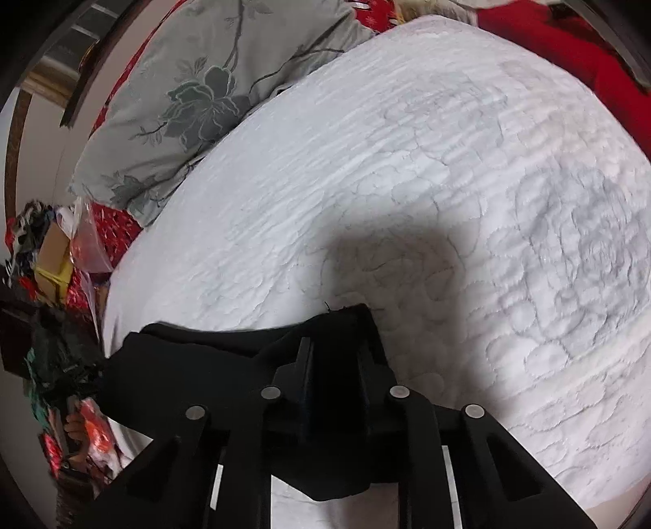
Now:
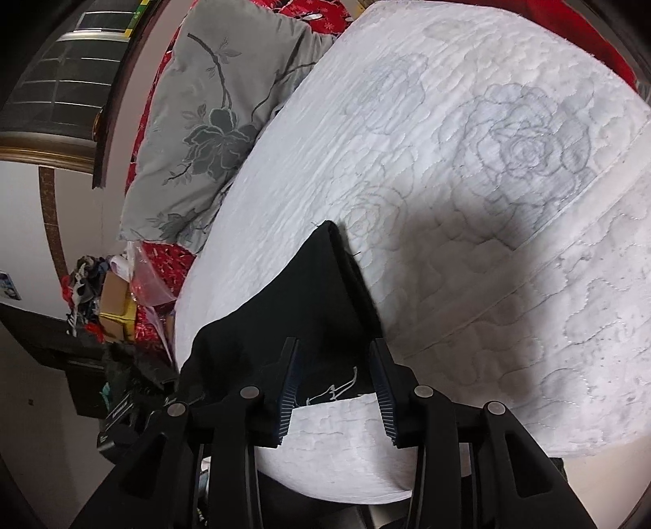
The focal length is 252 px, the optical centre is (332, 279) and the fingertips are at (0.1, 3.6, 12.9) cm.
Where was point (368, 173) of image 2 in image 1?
[412, 205]
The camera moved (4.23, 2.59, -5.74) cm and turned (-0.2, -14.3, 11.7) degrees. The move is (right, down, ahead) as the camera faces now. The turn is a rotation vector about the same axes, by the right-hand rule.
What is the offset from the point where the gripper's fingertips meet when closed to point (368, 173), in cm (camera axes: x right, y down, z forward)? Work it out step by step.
Match in image 1: (412, 205)
Lens distortion: small
Corrected for the turn = (412, 205) rotated by (0.2, 14.3, -11.7) degrees = (469, 172)
Shift in x = 469 - 368 = 101 px
Pixels from centre = 469 - 332 = 137 px
Depth = (focal length * move right - pixels from centre * move ahead) / shift = (252 * 4.23 - 137 * (-5.74)) / 101 = (1065.96 - (-786.38)) / 101 = 1852.34 / 101 = 18.3 cm
Right of the camera ≈ 2.8 cm
Down from the camera ≈ -8.4 cm
From the fingertips = (right, down, depth) - fingertips = (2.8, -8.4, 18.3) - (0.1, 3.6, 12.9) = (2.7, -12.0, 5.4) cm
Is that point where the fingertips would close? no
